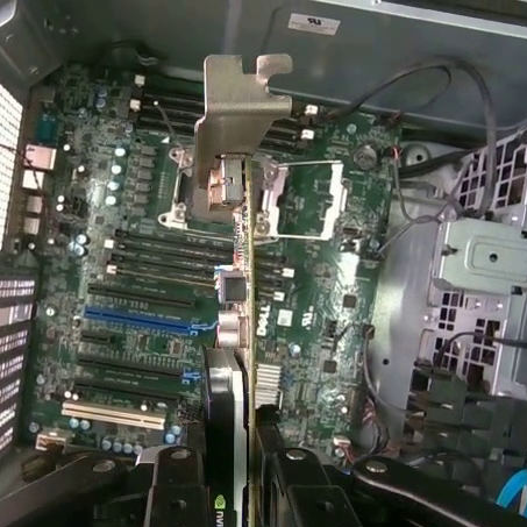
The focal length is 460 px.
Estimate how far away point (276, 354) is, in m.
0.39
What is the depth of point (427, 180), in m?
0.41
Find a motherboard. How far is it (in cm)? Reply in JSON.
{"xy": [130, 244], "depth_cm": 38.4}
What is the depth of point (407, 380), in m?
0.41
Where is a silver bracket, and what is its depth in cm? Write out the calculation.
Position in the image: (485, 256)
Edges: (496, 294), (503, 224)
Size in pixels = √((503 - 496)² + (294 - 224)²) = 70 px
Real size ≈ 4.9 cm
Distance from the camera = focal length × real size / size in pixels = 460 × 4.9 / 70 = 32.2 cm
